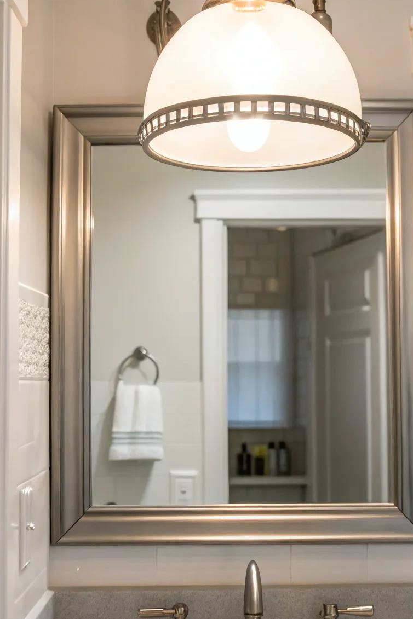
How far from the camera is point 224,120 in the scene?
101 centimetres

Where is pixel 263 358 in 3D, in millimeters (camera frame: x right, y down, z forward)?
(114, 97, 1688)

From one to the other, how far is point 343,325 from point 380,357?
0.10 m

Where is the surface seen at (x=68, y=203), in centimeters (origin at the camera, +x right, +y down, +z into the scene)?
(-28, -21, 168)

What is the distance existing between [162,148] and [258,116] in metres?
0.28

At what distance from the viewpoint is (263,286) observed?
1.70 metres

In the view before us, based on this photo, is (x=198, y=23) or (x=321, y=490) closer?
(x=198, y=23)

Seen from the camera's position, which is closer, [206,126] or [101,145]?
[206,126]

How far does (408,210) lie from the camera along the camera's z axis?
1.70 meters

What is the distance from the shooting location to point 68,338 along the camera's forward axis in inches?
65.8

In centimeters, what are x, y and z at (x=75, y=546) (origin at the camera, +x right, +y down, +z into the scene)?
(-25, 46, 167)

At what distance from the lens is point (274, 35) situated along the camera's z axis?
107 centimetres

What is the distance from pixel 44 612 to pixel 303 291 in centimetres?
77

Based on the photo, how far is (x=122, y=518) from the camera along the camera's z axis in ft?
5.49

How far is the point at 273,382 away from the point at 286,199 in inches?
14.7

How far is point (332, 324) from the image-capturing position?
67.6 inches

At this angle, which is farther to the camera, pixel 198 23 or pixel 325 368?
pixel 325 368

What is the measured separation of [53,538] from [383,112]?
107 cm

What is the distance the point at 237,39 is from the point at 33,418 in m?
0.79

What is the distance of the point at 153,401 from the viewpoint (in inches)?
66.6

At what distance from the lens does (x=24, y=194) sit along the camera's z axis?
58.1 inches
